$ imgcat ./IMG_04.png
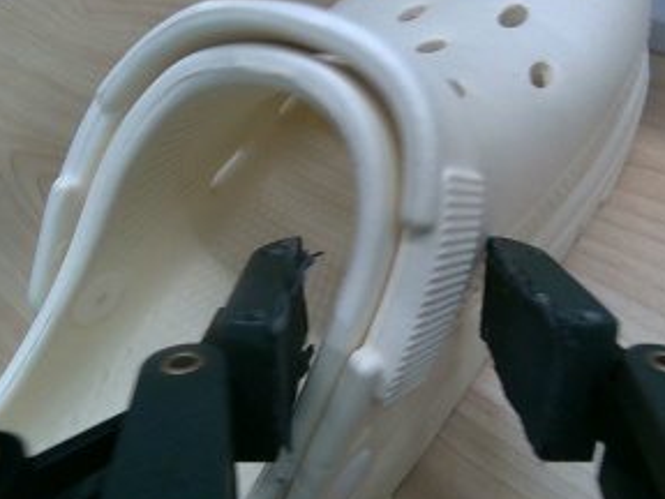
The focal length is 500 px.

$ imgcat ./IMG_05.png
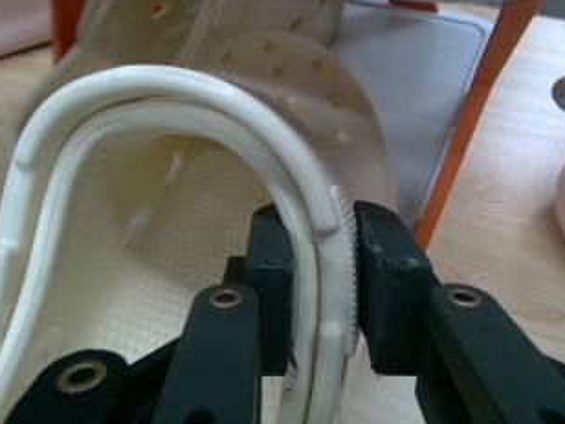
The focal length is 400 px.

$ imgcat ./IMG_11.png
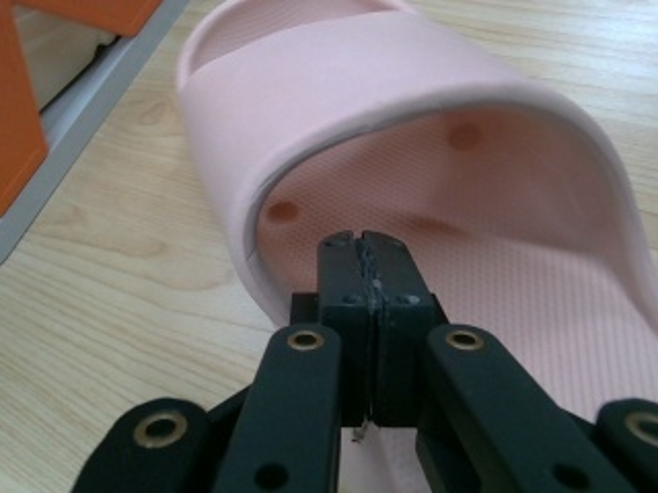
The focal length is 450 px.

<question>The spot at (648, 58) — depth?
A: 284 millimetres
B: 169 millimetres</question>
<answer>B: 169 millimetres</answer>
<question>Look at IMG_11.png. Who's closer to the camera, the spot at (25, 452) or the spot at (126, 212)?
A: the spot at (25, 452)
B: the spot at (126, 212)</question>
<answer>A: the spot at (25, 452)</answer>
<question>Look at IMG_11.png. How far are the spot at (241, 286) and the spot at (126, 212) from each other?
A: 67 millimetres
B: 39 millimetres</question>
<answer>A: 67 millimetres</answer>
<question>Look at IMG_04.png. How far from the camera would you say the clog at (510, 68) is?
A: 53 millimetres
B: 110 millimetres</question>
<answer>B: 110 millimetres</answer>
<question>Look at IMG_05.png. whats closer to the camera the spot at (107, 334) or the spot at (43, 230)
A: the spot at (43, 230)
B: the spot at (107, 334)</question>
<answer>A: the spot at (43, 230)</answer>
